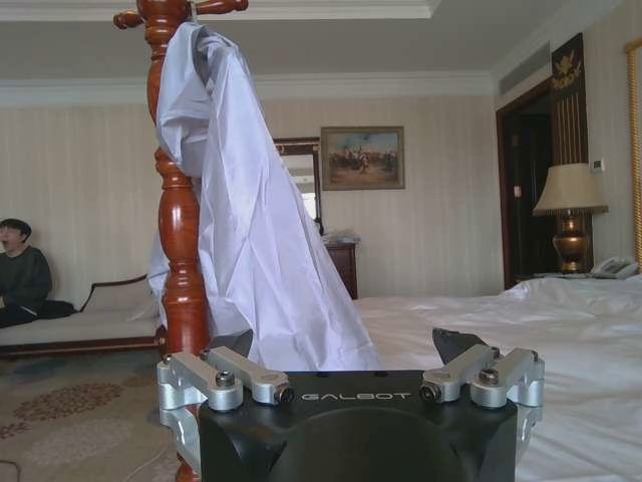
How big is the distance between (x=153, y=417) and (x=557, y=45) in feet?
12.477

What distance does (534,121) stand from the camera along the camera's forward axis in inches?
147.48

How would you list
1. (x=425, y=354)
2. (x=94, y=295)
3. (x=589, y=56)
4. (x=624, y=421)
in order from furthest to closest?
(x=94, y=295) > (x=589, y=56) > (x=425, y=354) > (x=624, y=421)

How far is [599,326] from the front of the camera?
1.098 metres

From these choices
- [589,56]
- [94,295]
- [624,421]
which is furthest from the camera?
[94,295]

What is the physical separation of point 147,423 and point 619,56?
11.747ft

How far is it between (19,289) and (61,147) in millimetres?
1343

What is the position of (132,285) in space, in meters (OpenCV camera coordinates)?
(-1.750, 0.362, 3.619)

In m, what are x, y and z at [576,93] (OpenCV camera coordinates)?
(1.838, -1.106, 2.844)

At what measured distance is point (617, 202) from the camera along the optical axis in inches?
100.92

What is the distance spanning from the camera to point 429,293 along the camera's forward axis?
3955mm

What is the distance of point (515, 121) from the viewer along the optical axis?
151.24 inches

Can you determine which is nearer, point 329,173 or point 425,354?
point 425,354

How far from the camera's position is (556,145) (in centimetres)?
308.2

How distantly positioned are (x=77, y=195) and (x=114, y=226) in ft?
1.463

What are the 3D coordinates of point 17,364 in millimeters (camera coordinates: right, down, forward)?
(-2655, 1022, 3401)

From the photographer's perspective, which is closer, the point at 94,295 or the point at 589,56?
the point at 589,56

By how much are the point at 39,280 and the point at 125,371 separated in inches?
47.82

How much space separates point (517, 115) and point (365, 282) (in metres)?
2.197

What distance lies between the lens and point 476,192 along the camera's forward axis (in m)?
3.994

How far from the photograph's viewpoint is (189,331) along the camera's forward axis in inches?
28.59

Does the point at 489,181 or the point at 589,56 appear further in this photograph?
the point at 489,181

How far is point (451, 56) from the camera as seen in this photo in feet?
11.824
